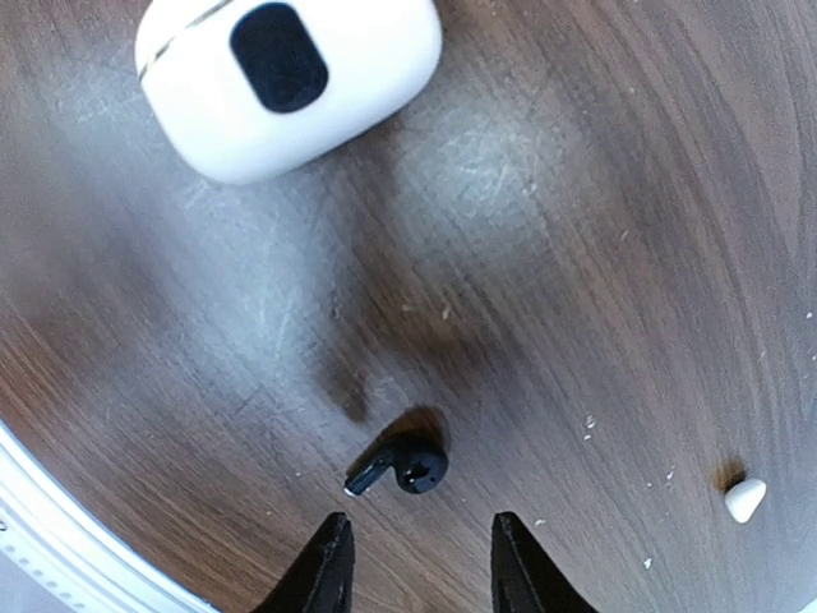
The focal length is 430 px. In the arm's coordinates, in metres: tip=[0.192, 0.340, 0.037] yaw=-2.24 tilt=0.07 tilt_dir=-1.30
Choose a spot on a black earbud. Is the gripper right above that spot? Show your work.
Black earbud: pixel (418, 460)
Spot straight below the gripper: (418, 478)
Error right in the image ≈ -0.001 m
Error up in the image ≈ 0.006 m
Image right, in the arm's axes = (cos(yaw), sin(yaw)) = (cos(-2.24), sin(-2.24)) = (-0.620, -0.784)
Image up, in the arm's axes = (-sin(yaw), cos(yaw)) = (0.784, -0.620)
Move = error right × image right + error up × image up = -0.001 × (-0.620, -0.784) + 0.006 × (0.784, -0.620) = (0.005, -0.003) m
New position = tip + move = (0.192, 0.340) + (0.005, -0.003) = (0.197, 0.337) m
Distance to move = √(0.005² + (-0.003)²) = 0.006 m
Lined up (within 0.02 m)? 0.006 < 0.02, so yes
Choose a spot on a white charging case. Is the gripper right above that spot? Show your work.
White charging case: pixel (257, 86)
Spot straight below the gripper: (418, 478)
Error right in the image ≈ -0.025 m
Error up in the image ≈ 0.095 m
Image right, in the arm's axes = (cos(yaw), sin(yaw)) = (cos(-2.24), sin(-2.24)) = (-0.620, -0.784)
Image up, in the arm's axes = (-sin(yaw), cos(yaw)) = (0.784, -0.620)
Move = error right × image right + error up × image up = -0.025 × (-0.620, -0.784) + 0.095 × (0.784, -0.620) = (0.090, -0.039) m
New position = tip + move = (0.192, 0.340) + (0.090, -0.039) = (0.282, 0.301) m
Distance to move = √(0.090² + (-0.039)²) = 0.098 m
Lined up (within 0.02 m)? 0.098 ≥ 0.02, so no
